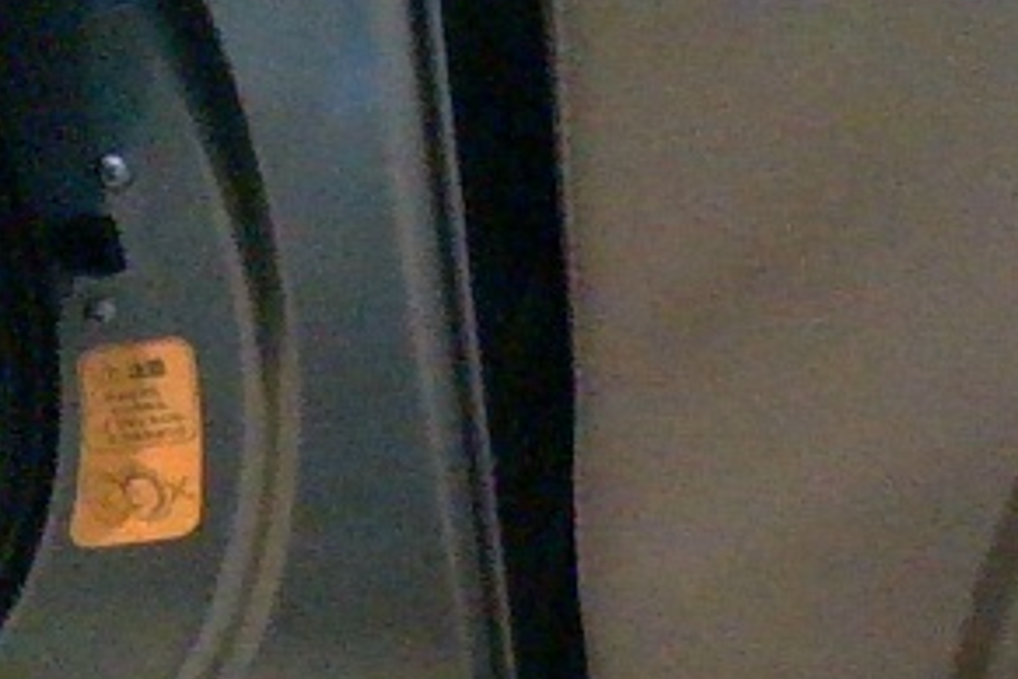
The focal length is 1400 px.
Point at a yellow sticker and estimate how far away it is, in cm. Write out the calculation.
Location: (138, 386)
Edges: (82, 444), (201, 444)
Apparent size = 201 − 82 = 119 px
Physical size ≈ 3.3 cm
Distance from the camera = focal length × physical size / apparent size = 1400 × 3.3 / 119 = 38.8 cm
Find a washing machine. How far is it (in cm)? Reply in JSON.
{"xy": [229, 498], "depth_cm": 38.0}
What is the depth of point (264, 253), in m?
0.34
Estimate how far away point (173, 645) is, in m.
0.41
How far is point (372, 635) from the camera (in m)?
0.40
